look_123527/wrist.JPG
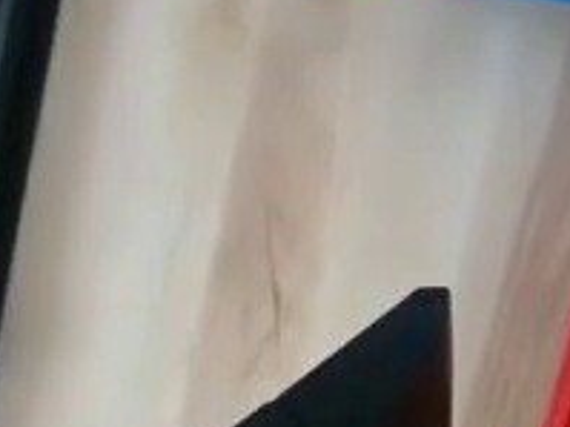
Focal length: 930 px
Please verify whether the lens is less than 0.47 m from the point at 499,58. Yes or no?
yes
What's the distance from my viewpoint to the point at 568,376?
0.185 m
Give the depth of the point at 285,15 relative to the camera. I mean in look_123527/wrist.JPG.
0.300 m
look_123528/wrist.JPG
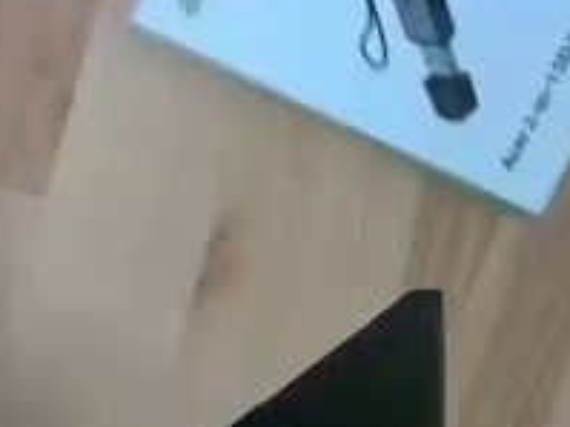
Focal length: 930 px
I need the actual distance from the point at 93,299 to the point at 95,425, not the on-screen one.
0.038 m
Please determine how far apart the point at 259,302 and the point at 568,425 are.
0.105 m
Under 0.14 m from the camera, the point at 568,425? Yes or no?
no
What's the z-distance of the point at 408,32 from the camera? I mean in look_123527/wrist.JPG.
0.272 m
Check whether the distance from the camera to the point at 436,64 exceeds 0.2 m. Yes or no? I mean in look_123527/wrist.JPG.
yes
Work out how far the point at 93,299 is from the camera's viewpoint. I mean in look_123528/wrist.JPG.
0.273 m
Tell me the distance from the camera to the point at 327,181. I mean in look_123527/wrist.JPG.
0.291 m
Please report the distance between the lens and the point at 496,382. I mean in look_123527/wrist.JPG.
0.257 m
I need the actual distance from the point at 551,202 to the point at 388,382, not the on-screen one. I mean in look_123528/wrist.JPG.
0.199 m
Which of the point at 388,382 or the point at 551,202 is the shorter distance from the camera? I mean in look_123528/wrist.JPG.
the point at 388,382
